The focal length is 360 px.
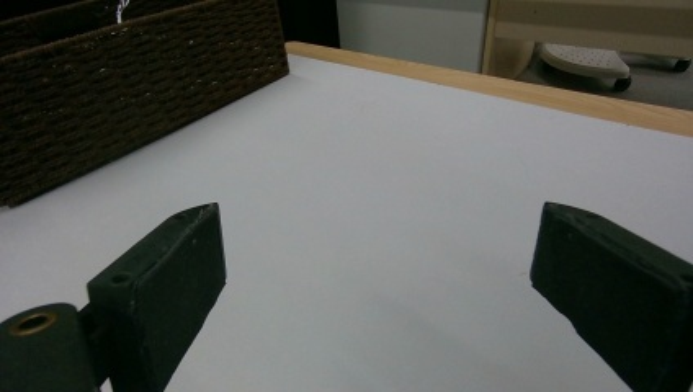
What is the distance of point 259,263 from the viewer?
0.842 ft

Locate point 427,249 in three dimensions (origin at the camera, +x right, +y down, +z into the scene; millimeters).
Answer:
(57, 37, 248)

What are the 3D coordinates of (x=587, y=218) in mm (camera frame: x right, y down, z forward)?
(57, 5, 83)

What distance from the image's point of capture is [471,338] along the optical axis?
19.7 cm

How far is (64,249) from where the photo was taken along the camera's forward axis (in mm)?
292

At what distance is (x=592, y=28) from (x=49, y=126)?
4.785ft

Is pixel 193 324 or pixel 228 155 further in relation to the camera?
pixel 228 155

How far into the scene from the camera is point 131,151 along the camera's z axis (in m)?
0.405

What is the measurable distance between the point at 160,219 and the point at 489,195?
0.908 ft

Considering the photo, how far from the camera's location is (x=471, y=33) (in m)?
1.384

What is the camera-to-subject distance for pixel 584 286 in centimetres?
7.9

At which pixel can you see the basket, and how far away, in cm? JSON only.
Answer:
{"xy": [123, 80], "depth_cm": 36.8}

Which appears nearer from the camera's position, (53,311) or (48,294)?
(53,311)

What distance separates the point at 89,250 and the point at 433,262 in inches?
10.76

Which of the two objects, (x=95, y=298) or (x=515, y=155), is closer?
(x=95, y=298)

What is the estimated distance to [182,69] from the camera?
1.341 ft

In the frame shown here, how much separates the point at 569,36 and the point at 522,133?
116.9 centimetres

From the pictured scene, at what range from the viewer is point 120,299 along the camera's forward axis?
2.40 inches
